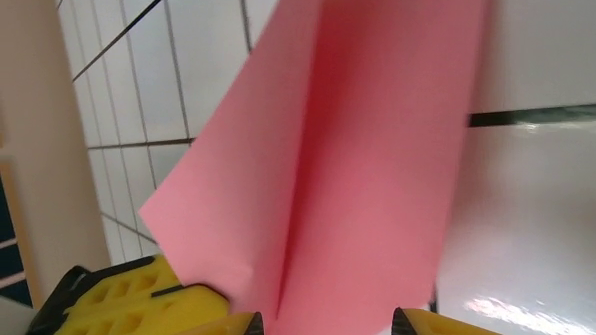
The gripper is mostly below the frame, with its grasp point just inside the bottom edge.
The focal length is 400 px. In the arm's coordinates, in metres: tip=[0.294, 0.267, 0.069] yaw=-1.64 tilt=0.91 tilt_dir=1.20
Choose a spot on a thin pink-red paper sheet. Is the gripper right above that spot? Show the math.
Thin pink-red paper sheet: at (305, 205)
Where the gripper would land: (463, 264)
Offset right in the image ≈ -0.067 m
Offset up in the image ≈ 0.008 m
Image right, in the arm's axes = (cos(yaw), sin(yaw)) = (cos(-1.64), sin(-1.64)) = (-0.069, -0.998)
Image up, in the arm's axes = (-sin(yaw), cos(yaw)) = (0.998, -0.069)
Move = offset right * image right + offset up * image up = -0.067 * (-0.069, -0.998) + 0.008 * (0.998, -0.069) = (0.013, 0.066) m
New position = tip + move = (0.294, 0.267) + (0.013, 0.066) = (0.307, 0.333) m
Distance to move = sqrt(0.013^2 + 0.066^2) = 0.067 m
Lined up (within 0.02 m)? 0.067 >= 0.02, so no
